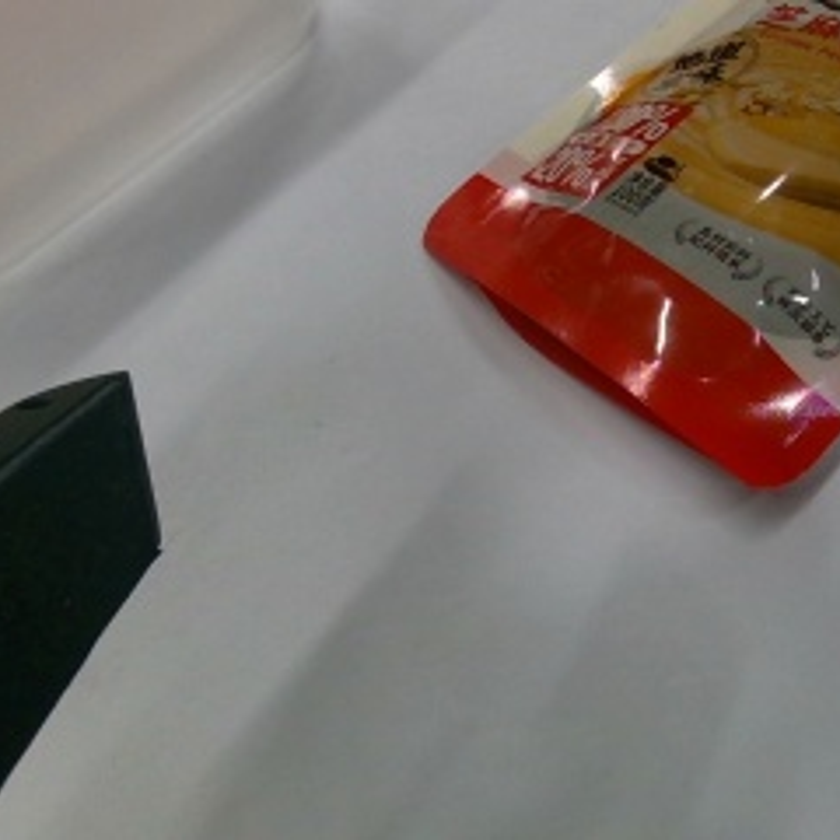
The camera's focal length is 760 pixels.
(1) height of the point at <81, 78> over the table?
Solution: around 0.03m
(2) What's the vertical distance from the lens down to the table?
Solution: around 0.12m
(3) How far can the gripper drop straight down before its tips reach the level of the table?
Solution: around 0.02m
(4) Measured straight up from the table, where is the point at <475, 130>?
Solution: around 0.00m
